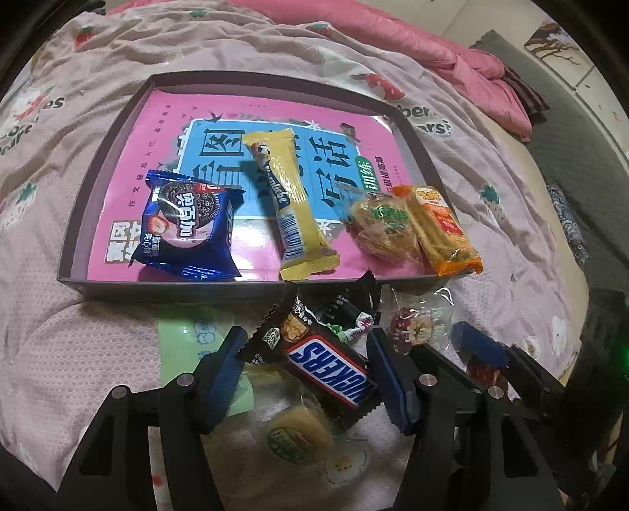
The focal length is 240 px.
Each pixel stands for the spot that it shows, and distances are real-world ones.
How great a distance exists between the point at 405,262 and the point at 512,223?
270mm

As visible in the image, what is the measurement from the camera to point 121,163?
0.139 m

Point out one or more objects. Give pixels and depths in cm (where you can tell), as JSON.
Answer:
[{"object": "blue Oreo pack", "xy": [188, 228], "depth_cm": 11.9}, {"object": "shallow dark tray", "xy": [98, 157]}, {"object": "orange cracker pack", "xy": [436, 228], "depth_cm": 16.9}, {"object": "dark wrapped candy", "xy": [345, 310], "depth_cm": 13.1}, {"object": "bedspread", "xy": [78, 353]}, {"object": "long yellow bar", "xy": [291, 204], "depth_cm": 14.0}]

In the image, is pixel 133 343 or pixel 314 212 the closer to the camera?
pixel 133 343

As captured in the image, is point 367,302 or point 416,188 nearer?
point 367,302

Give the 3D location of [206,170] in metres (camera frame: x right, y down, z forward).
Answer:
(-0.079, -0.076, 0.163)

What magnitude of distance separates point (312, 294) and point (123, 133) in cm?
20.7

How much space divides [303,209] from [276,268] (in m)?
0.041

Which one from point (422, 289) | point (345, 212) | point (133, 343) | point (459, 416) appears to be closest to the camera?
point (459, 416)

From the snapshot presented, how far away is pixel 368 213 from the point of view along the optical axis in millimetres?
165

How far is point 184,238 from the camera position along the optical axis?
0.114m

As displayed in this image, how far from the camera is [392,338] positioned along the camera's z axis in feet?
0.489

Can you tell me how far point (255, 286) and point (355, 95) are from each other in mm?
255

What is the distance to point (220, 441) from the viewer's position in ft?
0.355

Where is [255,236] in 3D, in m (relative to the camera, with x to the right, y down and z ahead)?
(-0.036, -0.021, 0.157)

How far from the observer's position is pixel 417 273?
6.92 inches

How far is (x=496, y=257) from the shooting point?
229mm

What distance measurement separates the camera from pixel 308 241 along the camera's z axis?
0.142 m
